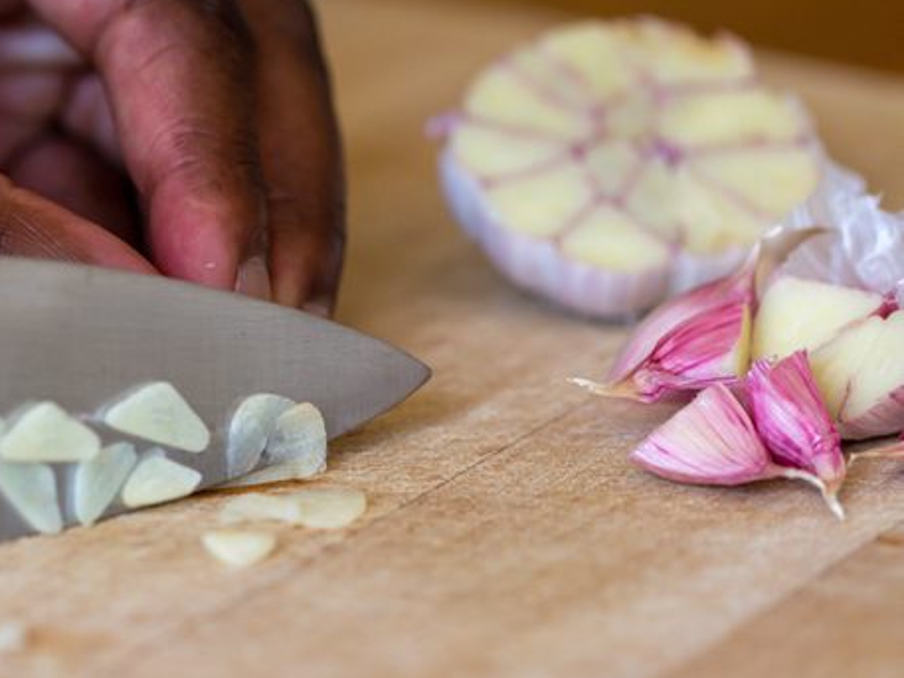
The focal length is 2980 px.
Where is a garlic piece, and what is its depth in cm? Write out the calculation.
Position in the image: (626, 161)
Endpoints: (444, 180), (819, 145)
Apparent size = sqrt((819 - 444)^2 + (180 - 145)^2) = 377 px
Real size: about 5.3 cm
Depth = focal length * real size / apparent size = 2980 * 5.3 / 377 = 41.9 cm
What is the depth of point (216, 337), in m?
0.350
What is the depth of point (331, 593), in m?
0.337
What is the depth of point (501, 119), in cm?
42.6
